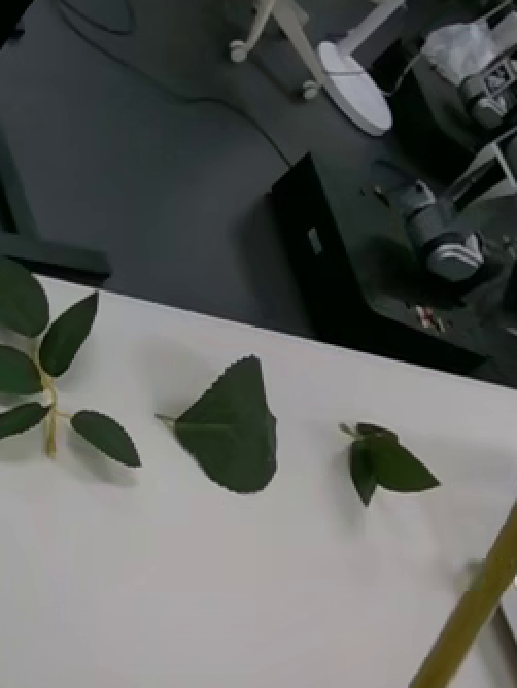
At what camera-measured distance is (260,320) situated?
7.273 feet

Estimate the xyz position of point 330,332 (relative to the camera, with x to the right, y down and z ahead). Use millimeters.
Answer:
(203, -27, 2339)

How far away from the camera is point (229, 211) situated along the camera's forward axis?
2.419 metres

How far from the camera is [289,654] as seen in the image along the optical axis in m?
0.467

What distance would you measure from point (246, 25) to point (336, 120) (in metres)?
0.508

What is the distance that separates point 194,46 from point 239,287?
41.74 inches

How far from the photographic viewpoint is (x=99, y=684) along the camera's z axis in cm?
36.6

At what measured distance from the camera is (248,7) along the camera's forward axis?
11.207 ft

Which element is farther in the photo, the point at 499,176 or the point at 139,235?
the point at 499,176

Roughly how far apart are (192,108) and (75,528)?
234.9 cm

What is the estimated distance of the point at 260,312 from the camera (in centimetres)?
223.7

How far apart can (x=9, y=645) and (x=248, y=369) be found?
24.4cm

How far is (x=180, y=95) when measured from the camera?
2595 mm

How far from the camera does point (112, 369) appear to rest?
0.496 m

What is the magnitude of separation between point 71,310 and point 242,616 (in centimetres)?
20.6

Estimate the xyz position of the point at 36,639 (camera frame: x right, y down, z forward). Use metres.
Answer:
(-0.103, 0.137, 0.356)

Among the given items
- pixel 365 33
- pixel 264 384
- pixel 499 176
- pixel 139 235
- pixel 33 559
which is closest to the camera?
pixel 33 559

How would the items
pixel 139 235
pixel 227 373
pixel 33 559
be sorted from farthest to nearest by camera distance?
pixel 139 235, pixel 227 373, pixel 33 559

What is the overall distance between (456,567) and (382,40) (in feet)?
13.361

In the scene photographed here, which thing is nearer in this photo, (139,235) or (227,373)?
(227,373)

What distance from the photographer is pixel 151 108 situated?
7.933 ft

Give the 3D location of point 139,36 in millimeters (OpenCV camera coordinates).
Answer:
(-370, -937, 2612)

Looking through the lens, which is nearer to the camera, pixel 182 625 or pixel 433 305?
pixel 182 625
